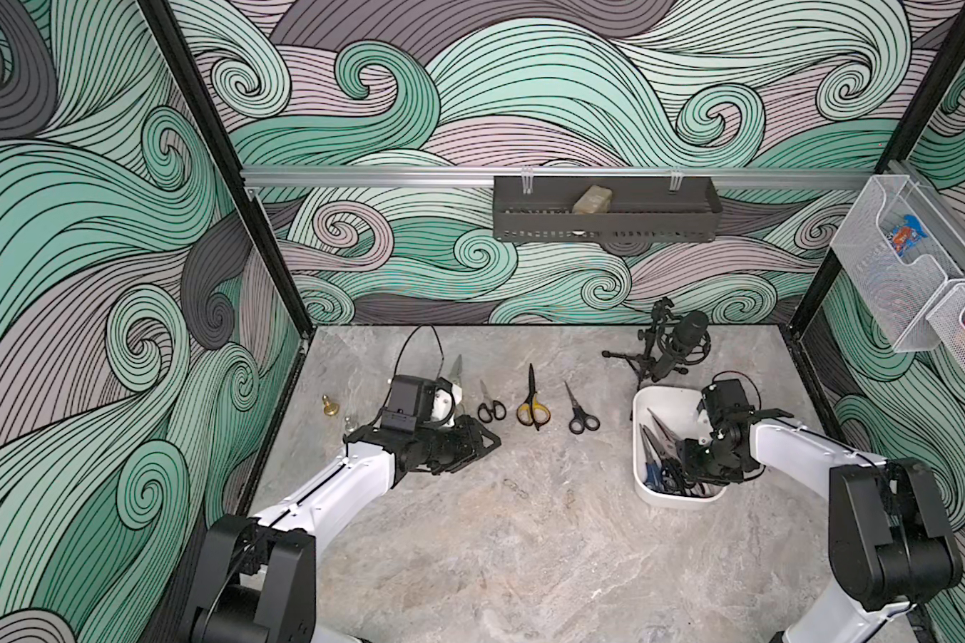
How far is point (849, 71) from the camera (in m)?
0.847
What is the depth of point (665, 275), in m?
1.181
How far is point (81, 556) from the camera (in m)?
0.650
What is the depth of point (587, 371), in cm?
116.0
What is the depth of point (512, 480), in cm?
97.9
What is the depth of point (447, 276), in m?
1.180
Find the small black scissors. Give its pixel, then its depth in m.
(488, 409), 1.087 m
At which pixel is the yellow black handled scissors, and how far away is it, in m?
(532, 410), 1.070 m
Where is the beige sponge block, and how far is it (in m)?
(595, 199), 0.927 m
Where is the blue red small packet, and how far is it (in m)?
(903, 237), 0.856 m
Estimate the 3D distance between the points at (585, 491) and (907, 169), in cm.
80.3
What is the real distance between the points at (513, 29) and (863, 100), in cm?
60.2
